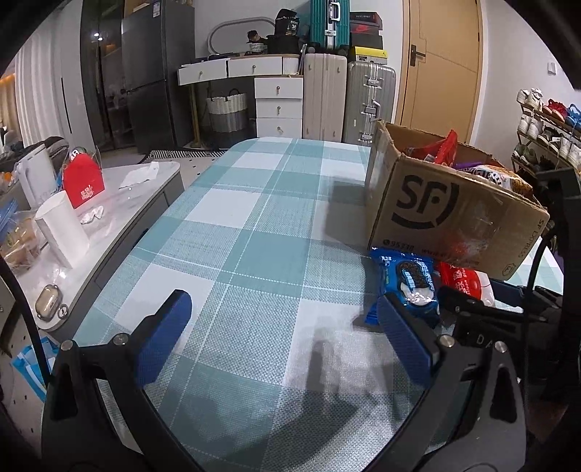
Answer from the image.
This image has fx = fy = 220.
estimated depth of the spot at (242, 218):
0.258 m
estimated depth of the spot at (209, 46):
1.510 m
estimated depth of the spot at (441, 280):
0.169 m
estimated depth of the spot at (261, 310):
0.166 m
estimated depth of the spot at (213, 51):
1.548 m
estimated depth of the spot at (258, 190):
0.309 m
